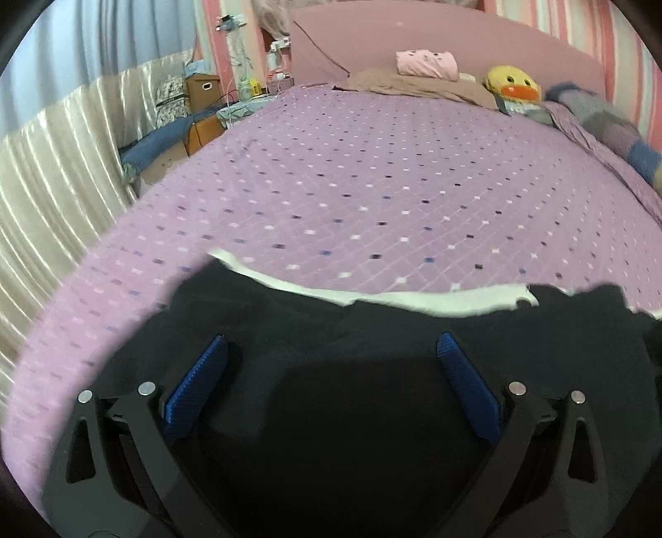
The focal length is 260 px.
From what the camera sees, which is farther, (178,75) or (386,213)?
(178,75)

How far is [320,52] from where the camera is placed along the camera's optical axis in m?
1.14

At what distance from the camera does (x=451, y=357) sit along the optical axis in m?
0.10

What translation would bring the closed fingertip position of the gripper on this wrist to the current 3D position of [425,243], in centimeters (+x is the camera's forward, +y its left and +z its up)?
(6.9, -7.9, 5.2)

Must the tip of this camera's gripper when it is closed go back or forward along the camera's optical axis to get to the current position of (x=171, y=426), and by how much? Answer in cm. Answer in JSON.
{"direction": "back", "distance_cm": 7.6}

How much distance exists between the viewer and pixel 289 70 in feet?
4.44

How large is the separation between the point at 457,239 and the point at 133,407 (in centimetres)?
23.6

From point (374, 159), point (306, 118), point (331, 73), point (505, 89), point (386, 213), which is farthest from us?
point (331, 73)

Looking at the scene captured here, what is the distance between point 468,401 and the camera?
0.08 m

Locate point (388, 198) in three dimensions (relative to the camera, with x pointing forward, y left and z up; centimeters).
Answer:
(25.1, -6.1, 6.8)

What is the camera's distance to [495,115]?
65.4cm

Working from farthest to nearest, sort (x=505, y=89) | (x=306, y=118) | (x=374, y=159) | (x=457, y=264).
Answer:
(x=505, y=89) → (x=306, y=118) → (x=374, y=159) → (x=457, y=264)

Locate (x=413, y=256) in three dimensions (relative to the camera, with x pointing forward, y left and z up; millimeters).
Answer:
(190, -65, 6)

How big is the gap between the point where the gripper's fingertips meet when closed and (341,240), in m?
0.10

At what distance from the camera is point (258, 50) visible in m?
1.30

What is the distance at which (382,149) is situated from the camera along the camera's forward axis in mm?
354

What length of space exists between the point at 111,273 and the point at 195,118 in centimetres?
155.7

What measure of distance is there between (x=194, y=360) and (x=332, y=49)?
5.411 feet

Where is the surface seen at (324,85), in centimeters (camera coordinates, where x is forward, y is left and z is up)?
(112.9, 2.7, 96.4)

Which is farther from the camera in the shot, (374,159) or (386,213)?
(374,159)

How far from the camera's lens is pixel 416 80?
0.90 meters

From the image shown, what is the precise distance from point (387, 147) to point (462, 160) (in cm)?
11.9

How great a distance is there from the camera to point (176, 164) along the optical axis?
1345 mm

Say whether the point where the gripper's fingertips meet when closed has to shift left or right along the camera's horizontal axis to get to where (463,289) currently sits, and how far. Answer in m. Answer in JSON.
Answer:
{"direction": "right", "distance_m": 0.095}

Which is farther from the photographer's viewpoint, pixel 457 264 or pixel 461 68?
pixel 461 68

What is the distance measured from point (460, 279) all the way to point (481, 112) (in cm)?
84.9

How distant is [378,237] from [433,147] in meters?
0.26
